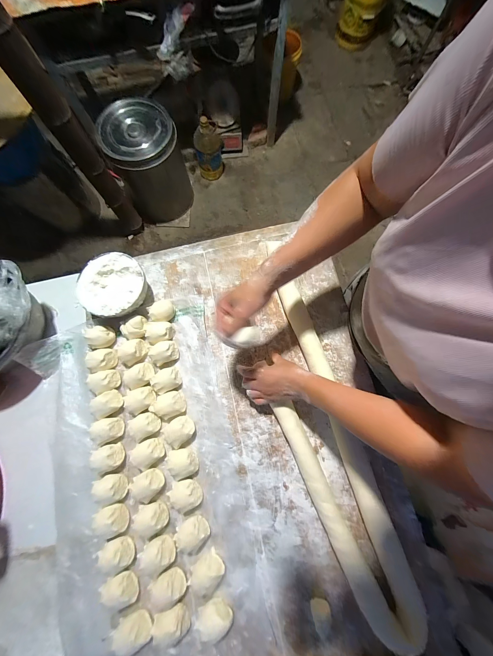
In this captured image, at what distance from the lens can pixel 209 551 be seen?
0.458m

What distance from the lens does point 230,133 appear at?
1566 millimetres

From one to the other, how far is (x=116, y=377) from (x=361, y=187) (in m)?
0.577

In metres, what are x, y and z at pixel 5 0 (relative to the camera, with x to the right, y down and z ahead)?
(-0.855, -1.165, 0.823)

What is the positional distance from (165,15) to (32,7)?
47.7 cm

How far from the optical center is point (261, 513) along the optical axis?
1.542 ft

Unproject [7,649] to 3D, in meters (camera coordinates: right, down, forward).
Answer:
(-0.468, 0.630, 0.463)

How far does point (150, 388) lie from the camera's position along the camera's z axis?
0.509 metres

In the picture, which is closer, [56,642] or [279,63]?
[56,642]

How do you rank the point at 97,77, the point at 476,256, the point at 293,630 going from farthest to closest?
the point at 97,77 > the point at 293,630 > the point at 476,256

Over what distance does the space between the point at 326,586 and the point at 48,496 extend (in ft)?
1.992

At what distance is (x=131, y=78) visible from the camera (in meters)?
1.733

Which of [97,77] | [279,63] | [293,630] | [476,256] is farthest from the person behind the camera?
[97,77]

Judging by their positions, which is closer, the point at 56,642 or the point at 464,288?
the point at 464,288

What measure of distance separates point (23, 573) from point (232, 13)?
1973 mm

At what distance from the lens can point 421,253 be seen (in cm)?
22.9

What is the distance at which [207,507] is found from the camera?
1.545ft

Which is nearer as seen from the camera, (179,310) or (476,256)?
(476,256)

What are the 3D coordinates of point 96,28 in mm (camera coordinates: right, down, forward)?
(-600, -1194, 923)

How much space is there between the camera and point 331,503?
439 mm

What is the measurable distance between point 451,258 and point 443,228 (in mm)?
28

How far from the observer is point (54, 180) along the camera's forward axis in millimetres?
1300

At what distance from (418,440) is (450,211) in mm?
256
